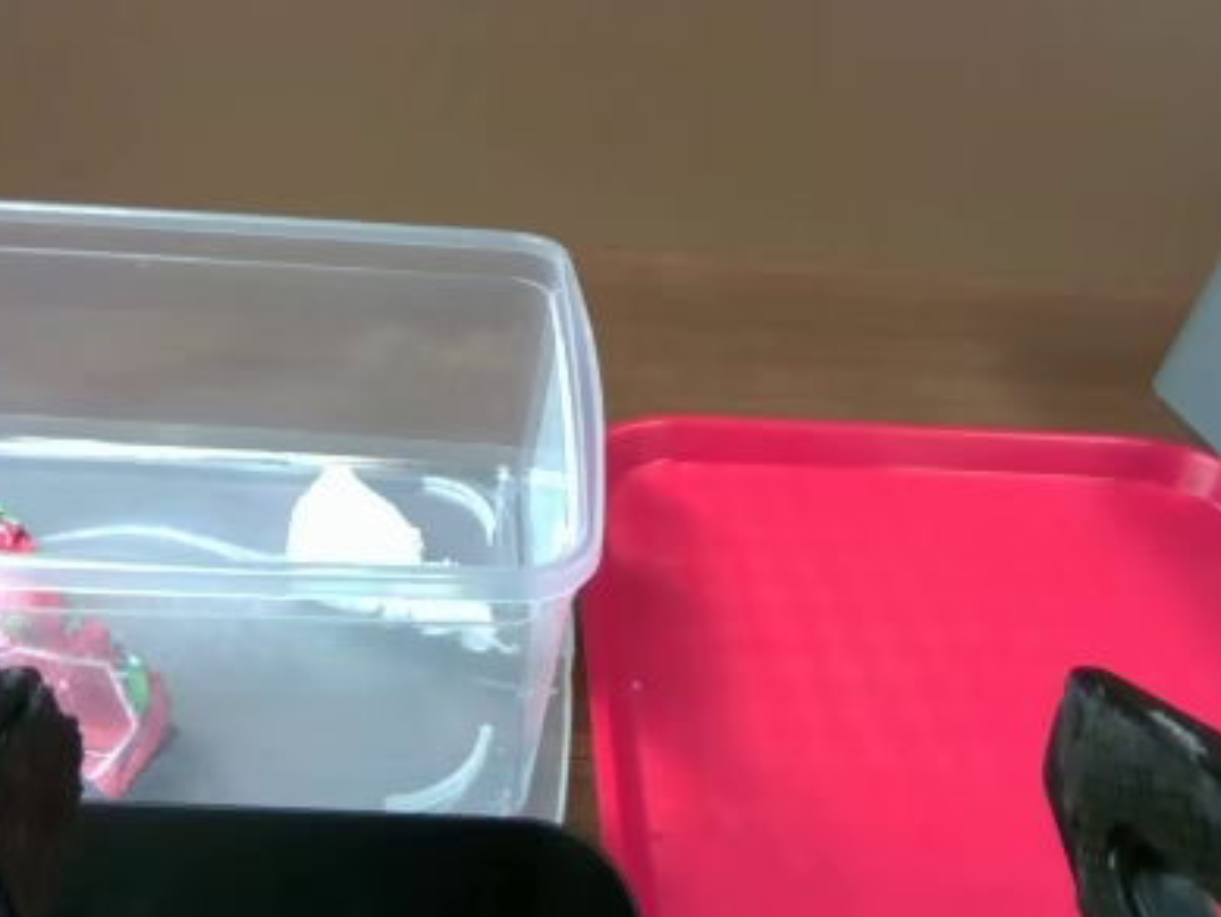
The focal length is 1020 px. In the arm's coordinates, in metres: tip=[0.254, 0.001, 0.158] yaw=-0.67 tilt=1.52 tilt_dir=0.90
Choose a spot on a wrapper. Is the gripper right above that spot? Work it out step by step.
Wrapper: pixel (1, 642)
Going straight down, the gripper lands: below the image
Gap right in the image ≈ -0.113 m
Gap up in the image ≈ 0.093 m
Image right, in the arm's axes = (cos(yaw), sin(yaw)) = (cos(-0.67), sin(-0.67)) = (0.784, -0.621)
Image up, in the arm's axes = (-sin(yaw), cos(yaw)) = (0.621, 0.784)
Move = gap right × image right + gap up × image up = -0.113 × (0.784, -0.621) + 0.093 × (0.621, 0.784) = (-0.031, 0.143) m
Target = tip + move = (0.254, 0.001) + (-0.031, 0.143) = (0.223, 0.144) m
Distance to move = √((-0.031)² + 0.143²) = 0.146 m
Lined up (within 0.02 m)? 0.146 ≥ 0.02, so no
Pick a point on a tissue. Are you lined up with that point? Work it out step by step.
Tissue: pixel (359, 516)
Going straight down, the gripper lands: below the image
Gap right in the image ≈ -0.054 m
Gap up in the image ≈ 0.196 m
Image right, in the arm's axes = (cos(yaw), sin(yaw)) = (cos(-0.67), sin(-0.67)) = (0.784, -0.621)
Image up, in the arm's axes = (-sin(yaw), cos(yaw)) = (0.621, 0.784)
Move = gap right × image right + gap up × image up = -0.054 × (0.784, -0.621) + 0.196 × (0.621, 0.784) = (0.079, 0.187) m
Target = tip + move = (0.254, 0.001) + (0.079, 0.187) = (0.333, 0.188) m
Distance to move = √(0.079² + 0.187²) = 0.203 m
Lined up (within 0.02 m)? 0.203 ≥ 0.02, so no
